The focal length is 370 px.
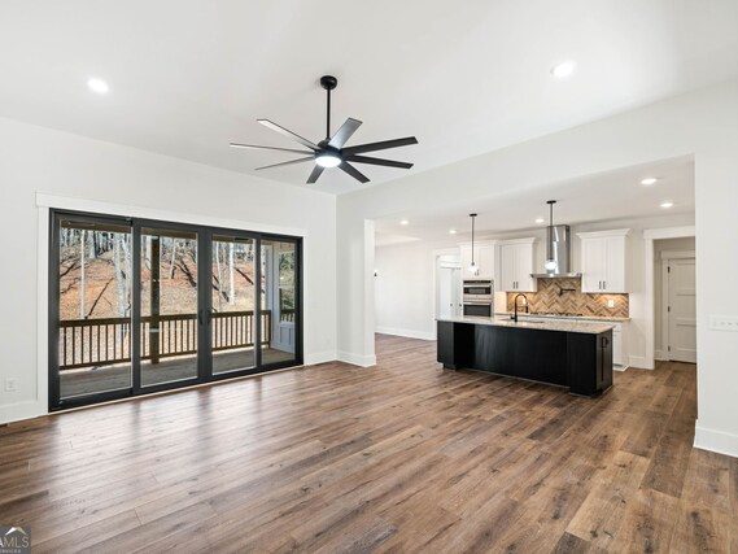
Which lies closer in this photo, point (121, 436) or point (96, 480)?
point (96, 480)

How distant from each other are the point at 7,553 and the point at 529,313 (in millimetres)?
8167

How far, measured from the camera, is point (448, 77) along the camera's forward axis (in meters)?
2.96

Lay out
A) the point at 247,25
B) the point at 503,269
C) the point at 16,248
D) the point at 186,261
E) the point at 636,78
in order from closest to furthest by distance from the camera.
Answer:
the point at 247,25 → the point at 636,78 → the point at 16,248 → the point at 186,261 → the point at 503,269

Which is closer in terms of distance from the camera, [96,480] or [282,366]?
[96,480]

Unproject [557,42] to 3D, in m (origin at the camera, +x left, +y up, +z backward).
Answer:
(-1.27, 1.59, -2.53)

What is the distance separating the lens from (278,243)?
6179mm

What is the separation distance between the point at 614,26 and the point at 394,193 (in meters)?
3.64

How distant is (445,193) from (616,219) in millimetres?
4017

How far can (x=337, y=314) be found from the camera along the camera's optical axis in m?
6.79

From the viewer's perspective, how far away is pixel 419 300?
9796mm

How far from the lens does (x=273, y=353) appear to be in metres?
6.22

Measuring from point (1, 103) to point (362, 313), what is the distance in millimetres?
4961

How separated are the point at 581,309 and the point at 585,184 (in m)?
3.98

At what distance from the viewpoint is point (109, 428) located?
3524 mm

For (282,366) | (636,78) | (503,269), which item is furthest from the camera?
(503,269)

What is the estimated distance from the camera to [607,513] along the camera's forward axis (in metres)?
2.27

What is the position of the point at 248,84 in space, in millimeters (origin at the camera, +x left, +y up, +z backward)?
(996, 1583, -3045)

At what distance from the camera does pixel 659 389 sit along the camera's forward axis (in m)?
5.08

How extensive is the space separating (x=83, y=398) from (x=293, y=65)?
4.20 metres

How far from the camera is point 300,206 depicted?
6.26 meters

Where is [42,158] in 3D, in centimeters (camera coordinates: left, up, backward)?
(348, 125, -389)

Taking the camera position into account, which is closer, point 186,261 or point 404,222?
point 186,261
